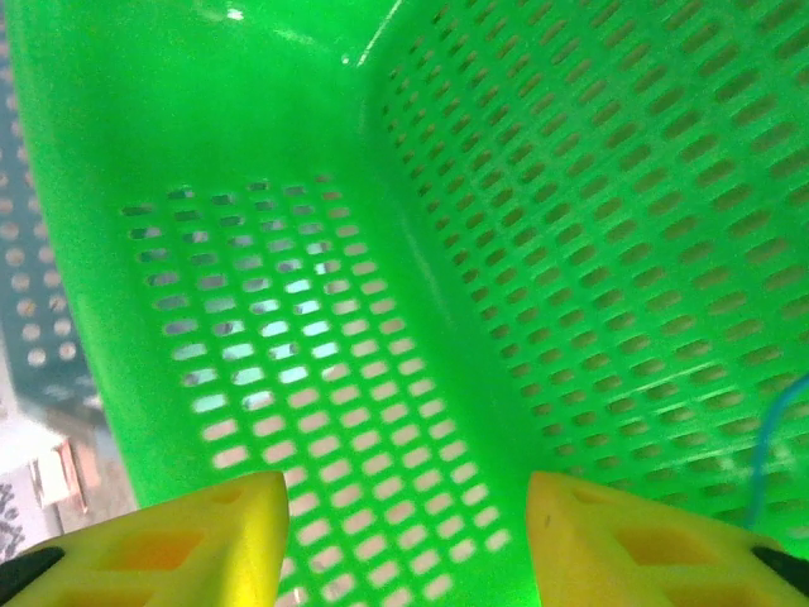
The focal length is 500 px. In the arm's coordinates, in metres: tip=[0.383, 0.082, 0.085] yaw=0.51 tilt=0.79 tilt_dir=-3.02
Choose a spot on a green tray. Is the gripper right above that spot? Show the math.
Green tray: pixel (402, 253)
Where the gripper would land: (576, 395)
Gap right in the image ≈ -0.065 m
Gap up in the image ≈ 0.040 m
Image right, in the arm's axes = (cos(yaw), sin(yaw)) = (cos(0.51), sin(0.51)) = (0.873, 0.488)
Image up, in the arm's axes = (-sin(yaw), cos(yaw)) = (-0.488, 0.873)
Move = gap right × image right + gap up × image up = -0.065 × (0.873, 0.488) + 0.040 × (-0.488, 0.873) = (-0.076, 0.003) m
New position = tip + move = (0.383, 0.082) + (-0.076, 0.003) = (0.307, 0.085) m
Distance to move = √((-0.076)² + 0.003²) = 0.076 m
Lined up (within 0.02 m)? 0.076 ≥ 0.02, so no
